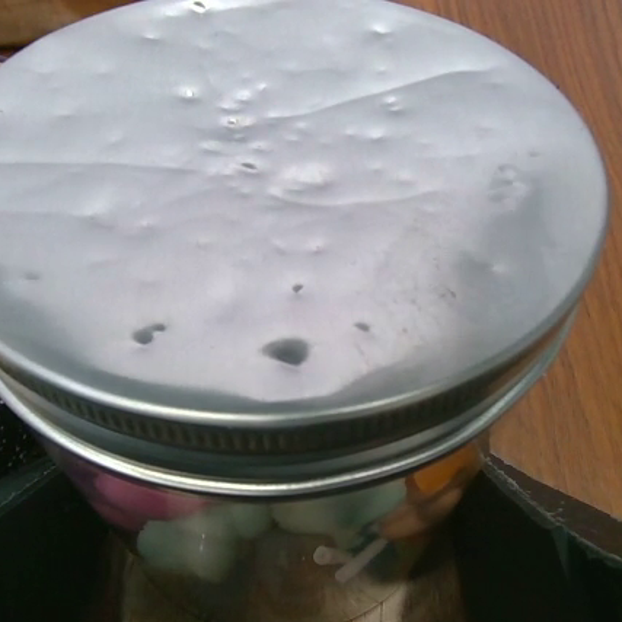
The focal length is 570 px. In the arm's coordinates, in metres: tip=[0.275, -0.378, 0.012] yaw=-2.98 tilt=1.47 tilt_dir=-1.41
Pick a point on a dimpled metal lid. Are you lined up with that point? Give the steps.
Dimpled metal lid: at (230, 214)
Going straight down, the gripper lands at: (281, 447)
Error right in the picture ~ 0.000 m
Error up in the picture ~ -0.018 m, after correcting for the viewing angle (in raw pixels, the point is above the landing spot)
Picture right, in the arm's axes = (cos(yaw), sin(yaw)) = (cos(-2.98), sin(-2.98)) = (-0.987, -0.161)
Picture up, in the arm's axes = (-sin(yaw), cos(yaw)) = (0.161, -0.987)
Move = error right * picture right + error up * picture up = 0.000 * (-0.987, -0.161) + (-0.018) * (0.161, -0.987) = (-0.003, 0.018) m
Goal = tip + move = (0.275, -0.378) + (-0.003, 0.018) = (0.272, -0.360) m
Distance to move = sqrt((-0.003)**2 + 0.018**2) = 0.018 m
Lined up (within 0.02 m)? 0.018 < 0.02, so yes
